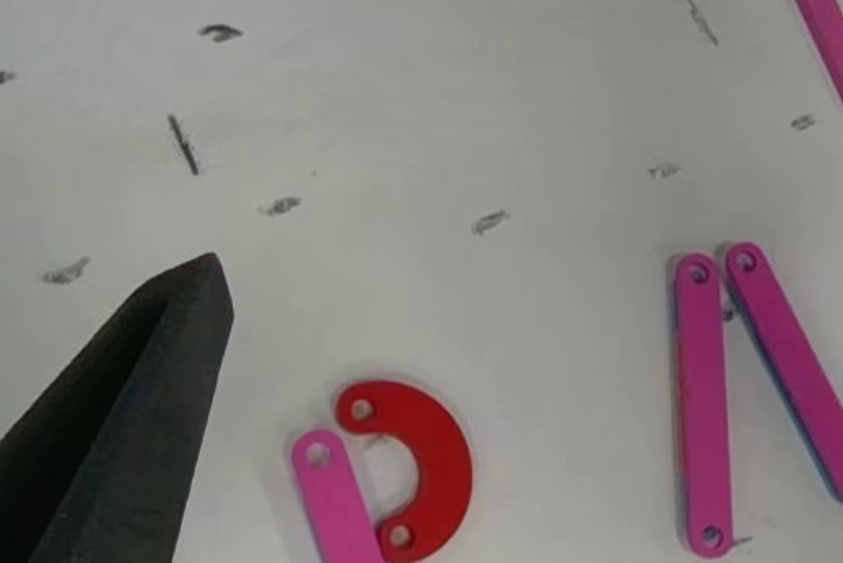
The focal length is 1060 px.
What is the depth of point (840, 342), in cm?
49.4
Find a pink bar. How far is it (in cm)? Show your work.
Pixel: (701, 320)
Edges: (693, 253), (709, 556)
Size in the image = √((709 - 693)² + (556 - 253)²) = 303 px
Real size ≈ 13.1 cm
Depth = focal length · real size / size in the image = 1060 · 13.1 / 303 = 45.8 cm
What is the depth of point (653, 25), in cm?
49.8
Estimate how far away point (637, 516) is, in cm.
44.0
